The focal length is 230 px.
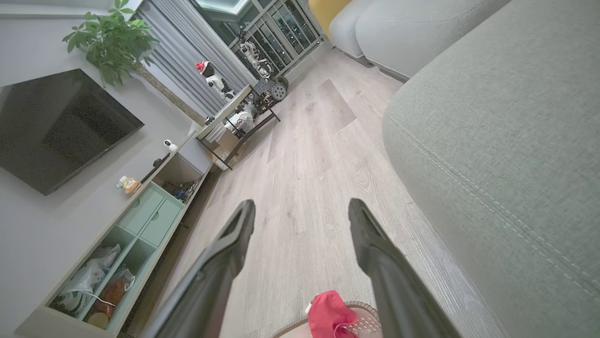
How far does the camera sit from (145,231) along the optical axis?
5.078 feet

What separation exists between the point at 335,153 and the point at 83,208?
1.86 meters

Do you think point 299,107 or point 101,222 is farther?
point 299,107

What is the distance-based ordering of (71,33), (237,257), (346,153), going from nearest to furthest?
1. (237,257)
2. (346,153)
3. (71,33)

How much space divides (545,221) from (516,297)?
72 millimetres

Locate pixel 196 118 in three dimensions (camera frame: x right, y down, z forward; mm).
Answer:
(-1292, -643, 2935)

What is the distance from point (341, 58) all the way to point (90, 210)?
8.645 feet

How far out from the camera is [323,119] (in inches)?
65.05

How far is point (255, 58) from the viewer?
314.2 cm

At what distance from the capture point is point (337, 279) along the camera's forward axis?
69.2 cm

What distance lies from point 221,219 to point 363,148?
3.702ft

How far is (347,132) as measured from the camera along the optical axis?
4.226ft

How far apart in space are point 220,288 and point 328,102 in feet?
6.15

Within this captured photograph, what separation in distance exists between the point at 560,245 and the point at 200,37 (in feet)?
13.52

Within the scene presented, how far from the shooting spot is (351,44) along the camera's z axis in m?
1.66

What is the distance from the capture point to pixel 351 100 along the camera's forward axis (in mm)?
1573

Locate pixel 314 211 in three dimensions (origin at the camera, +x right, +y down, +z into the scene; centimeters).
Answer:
(6.4, 18.0, 99.0)

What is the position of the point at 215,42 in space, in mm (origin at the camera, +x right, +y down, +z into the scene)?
(-1235, -1867, 3409)

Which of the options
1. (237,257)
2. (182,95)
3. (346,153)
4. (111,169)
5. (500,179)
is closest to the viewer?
(237,257)

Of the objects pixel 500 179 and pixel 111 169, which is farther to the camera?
pixel 111 169

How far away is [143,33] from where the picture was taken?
2.97 metres

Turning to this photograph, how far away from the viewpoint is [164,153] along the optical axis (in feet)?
8.43

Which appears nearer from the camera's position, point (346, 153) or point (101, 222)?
point (346, 153)
